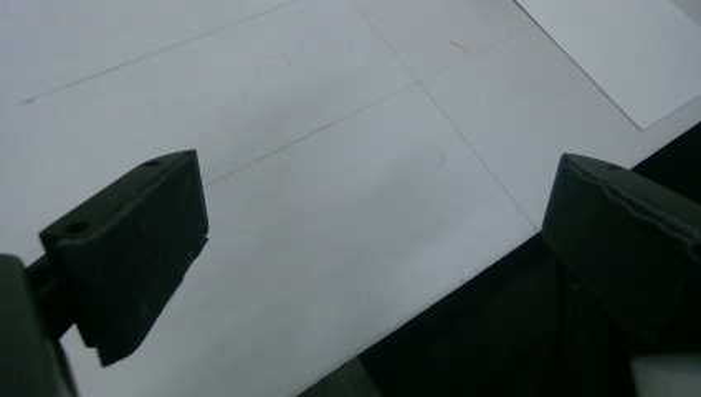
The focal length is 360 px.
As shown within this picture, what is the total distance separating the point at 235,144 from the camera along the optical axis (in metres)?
0.191

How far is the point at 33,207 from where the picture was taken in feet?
0.556

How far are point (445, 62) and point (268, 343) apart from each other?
0.614ft

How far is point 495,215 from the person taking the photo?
186 mm

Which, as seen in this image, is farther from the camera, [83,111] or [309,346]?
[83,111]

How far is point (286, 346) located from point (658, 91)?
10.51 inches

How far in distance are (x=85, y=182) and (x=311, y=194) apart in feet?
0.367

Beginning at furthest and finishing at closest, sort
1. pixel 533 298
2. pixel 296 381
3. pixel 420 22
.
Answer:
1. pixel 420 22
2. pixel 533 298
3. pixel 296 381

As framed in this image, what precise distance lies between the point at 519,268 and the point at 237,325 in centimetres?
13.8

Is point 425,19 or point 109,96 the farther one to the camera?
point 425,19

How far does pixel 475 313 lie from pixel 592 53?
18.9cm

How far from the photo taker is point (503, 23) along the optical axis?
0.236 m

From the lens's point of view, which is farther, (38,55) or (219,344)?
(38,55)

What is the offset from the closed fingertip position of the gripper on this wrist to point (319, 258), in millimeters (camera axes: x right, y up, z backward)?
(-19, -33, -64)

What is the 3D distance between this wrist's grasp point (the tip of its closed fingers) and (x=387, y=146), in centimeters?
9.3

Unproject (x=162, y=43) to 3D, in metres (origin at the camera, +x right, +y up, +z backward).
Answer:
(-0.112, 0.092, -0.213)

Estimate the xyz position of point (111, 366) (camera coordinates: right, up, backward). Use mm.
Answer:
(-100, -70, -148)

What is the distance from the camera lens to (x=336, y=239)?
6.91 inches

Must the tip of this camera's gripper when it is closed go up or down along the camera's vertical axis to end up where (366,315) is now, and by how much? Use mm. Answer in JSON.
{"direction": "down", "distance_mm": 58}

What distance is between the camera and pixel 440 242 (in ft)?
0.586

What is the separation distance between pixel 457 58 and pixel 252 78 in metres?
0.126

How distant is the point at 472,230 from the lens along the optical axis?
18.2 centimetres

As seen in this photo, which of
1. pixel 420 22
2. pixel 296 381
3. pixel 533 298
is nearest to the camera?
pixel 296 381

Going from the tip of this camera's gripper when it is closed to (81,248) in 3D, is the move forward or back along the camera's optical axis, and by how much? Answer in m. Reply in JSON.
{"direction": "back", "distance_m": 0.052}

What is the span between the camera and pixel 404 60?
0.220 metres

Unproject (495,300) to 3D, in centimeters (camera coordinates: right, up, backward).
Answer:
(7.0, -4.9, -17.3)

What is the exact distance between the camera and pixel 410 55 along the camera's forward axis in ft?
0.728
